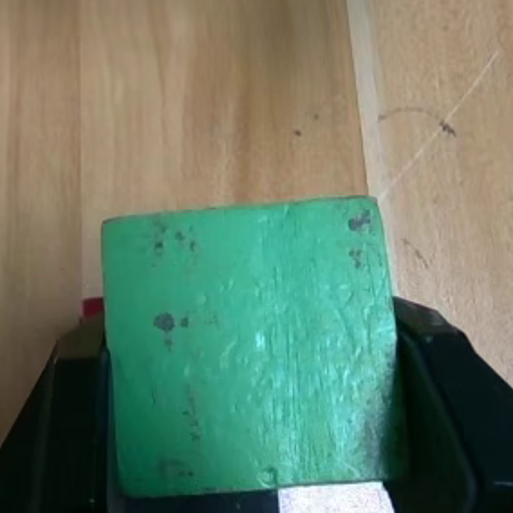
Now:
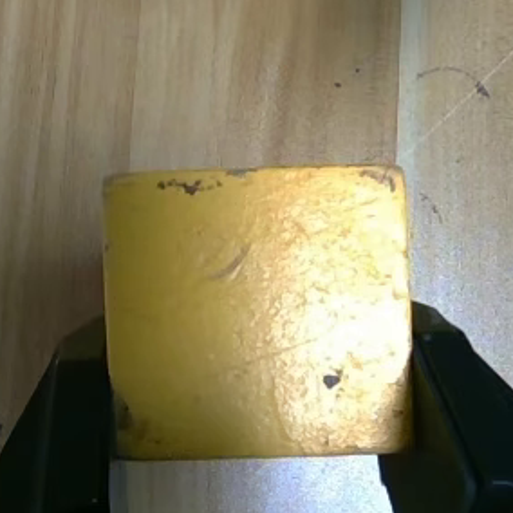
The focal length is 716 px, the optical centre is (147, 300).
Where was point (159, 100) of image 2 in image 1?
[108, 162]
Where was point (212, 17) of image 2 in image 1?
[157, 73]
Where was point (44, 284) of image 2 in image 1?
out of view
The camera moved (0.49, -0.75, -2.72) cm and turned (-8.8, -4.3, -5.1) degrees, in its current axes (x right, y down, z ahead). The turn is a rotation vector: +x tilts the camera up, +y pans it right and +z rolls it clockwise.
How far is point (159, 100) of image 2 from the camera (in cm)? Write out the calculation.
In image 1: (108, 162)
Lens distortion: small
Corrected for the turn = (108, 162) rotated by (8.8, 4.3, 5.1) degrees = (179, 43)
Disparity in y = 43 - 100 = -57 px
Pixels from centre = 43 - 300 = -257 px
Depth = (focal length · move down - pixels from centre · move ahead) / disparity = (716 · (-0.75) - (-257) · (-2.72)) / (-57) = (-537 - 699.04) / (-57) = -1236.04 / (-57) = 21.7 cm
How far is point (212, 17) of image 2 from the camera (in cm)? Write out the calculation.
In image 1: (157, 73)
Lens distortion: small
Corrected for the turn = (157, 73) rotated by (8.8, 4.3, 5.1) degrees = (240, -52)
Disparity in y = -52 - 17 = -69 px
Pixels from centre = -52 - 300 = -352 px
Depth = (focal length · move down - pixels from centre · move ahead) / disparity = (716 · (-0.75) - (-352) · (-2.72)) / (-69) = (-537 - 957.44) / (-69) = -1494.44 / (-69) = 21.7 cm
